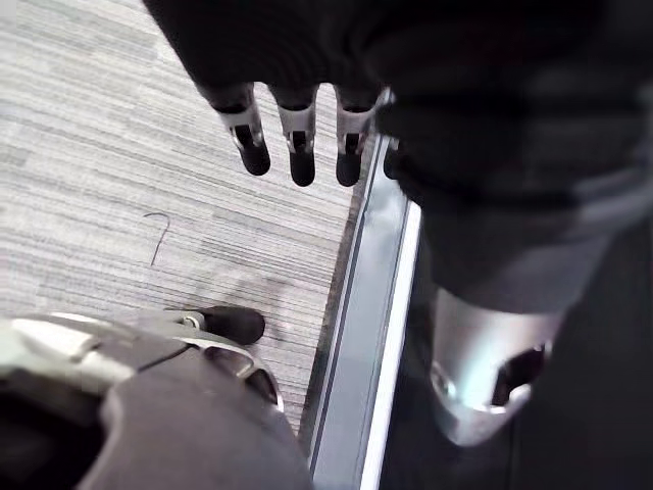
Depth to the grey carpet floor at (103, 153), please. 561mm.
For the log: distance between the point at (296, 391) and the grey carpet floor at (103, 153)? 556mm.
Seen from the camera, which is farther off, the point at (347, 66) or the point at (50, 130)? The point at (50, 130).
